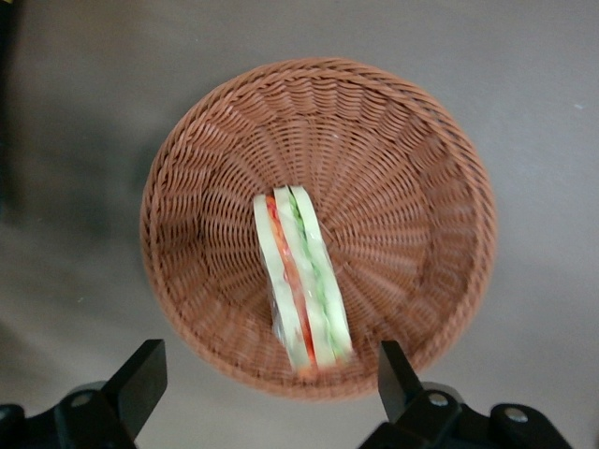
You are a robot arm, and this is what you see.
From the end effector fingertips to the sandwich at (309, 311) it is 4 in.
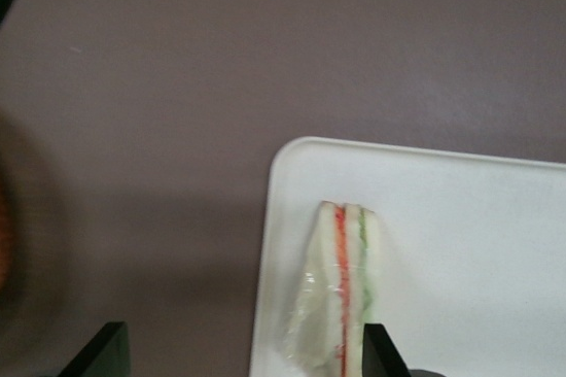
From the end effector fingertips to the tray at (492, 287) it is 10 in.
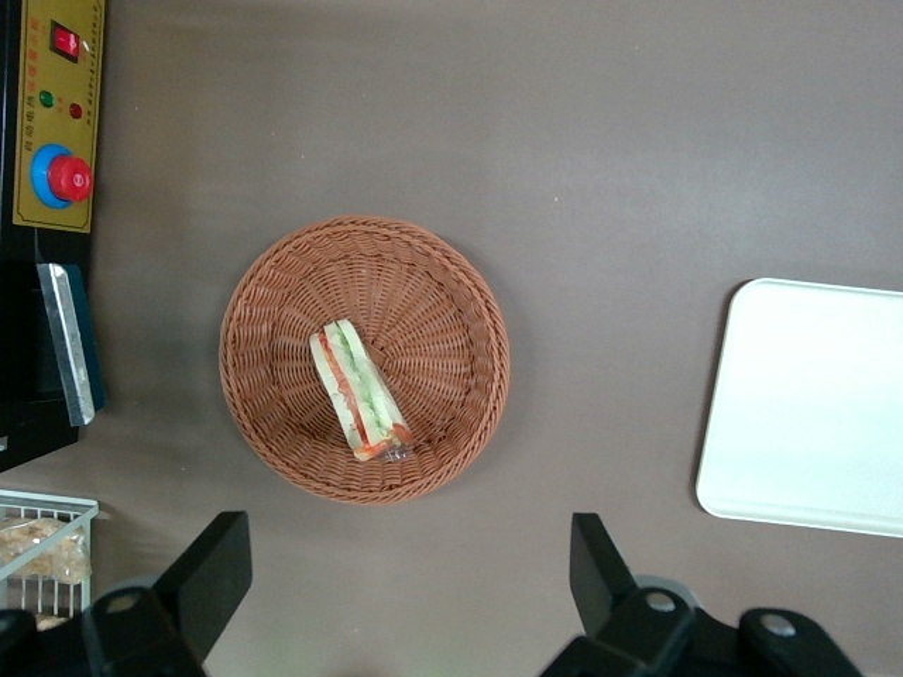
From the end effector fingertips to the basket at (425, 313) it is 17 in.
